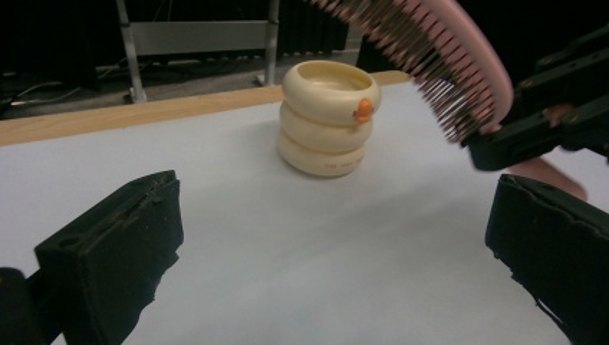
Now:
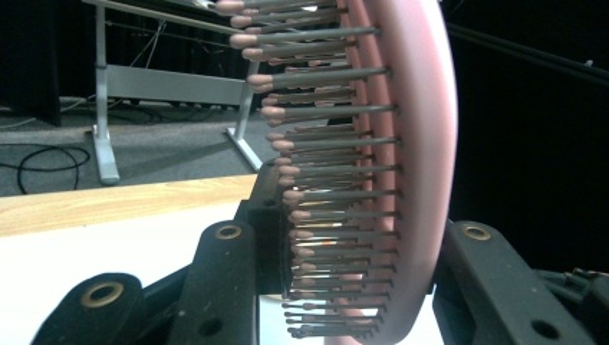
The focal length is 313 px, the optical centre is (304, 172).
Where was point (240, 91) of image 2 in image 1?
[264, 32]
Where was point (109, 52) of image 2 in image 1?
[130, 12]
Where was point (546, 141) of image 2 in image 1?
out of view
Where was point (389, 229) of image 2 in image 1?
moved
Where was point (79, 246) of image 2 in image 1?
[122, 142]
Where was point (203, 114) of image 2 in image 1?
[231, 65]
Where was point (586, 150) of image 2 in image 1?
out of view
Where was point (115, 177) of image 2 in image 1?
hidden
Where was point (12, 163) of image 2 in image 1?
hidden
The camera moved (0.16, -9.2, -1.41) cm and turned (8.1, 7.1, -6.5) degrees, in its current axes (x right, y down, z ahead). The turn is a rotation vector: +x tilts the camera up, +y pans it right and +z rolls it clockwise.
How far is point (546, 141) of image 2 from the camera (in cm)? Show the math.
In image 1: out of view, so can't triangulate
Depth by eye ~ 101.4 cm
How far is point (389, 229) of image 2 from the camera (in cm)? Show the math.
In image 1: it moved, so can't triangulate
Depth by eye ~ 7.0 cm
